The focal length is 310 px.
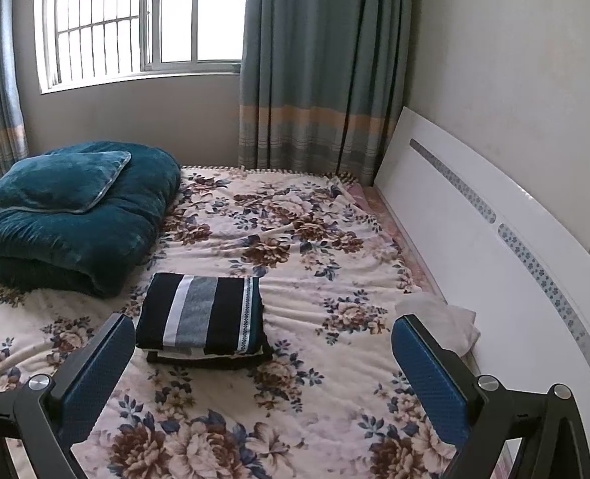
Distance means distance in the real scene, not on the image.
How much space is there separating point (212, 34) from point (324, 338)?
1.654 metres

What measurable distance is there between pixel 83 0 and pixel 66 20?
0.182 m

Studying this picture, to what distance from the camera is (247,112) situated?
4.994ft

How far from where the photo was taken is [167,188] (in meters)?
1.164

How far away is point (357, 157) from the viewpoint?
1.741 metres

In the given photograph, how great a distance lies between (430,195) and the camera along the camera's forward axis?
47.88 inches

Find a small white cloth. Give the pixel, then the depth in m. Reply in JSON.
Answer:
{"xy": [440, 321], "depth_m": 0.859}

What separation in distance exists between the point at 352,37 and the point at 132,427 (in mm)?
1777

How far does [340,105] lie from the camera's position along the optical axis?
1.543m

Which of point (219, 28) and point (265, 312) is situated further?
point (219, 28)

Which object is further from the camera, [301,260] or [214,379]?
[301,260]

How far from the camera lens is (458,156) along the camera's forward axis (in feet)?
3.505

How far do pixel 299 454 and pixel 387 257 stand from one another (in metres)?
0.771

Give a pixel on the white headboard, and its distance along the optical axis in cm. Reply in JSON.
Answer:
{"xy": [516, 268], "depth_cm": 74.5}

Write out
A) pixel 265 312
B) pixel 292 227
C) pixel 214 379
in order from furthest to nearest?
pixel 292 227 > pixel 265 312 > pixel 214 379

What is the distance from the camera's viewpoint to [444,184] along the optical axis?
3.749 feet

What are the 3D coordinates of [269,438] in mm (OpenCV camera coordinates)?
(-47, 450, 589)

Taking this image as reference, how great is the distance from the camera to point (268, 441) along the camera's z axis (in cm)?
58.1

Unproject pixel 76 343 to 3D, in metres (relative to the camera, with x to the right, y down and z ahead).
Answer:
(-0.596, 0.298, 0.661)
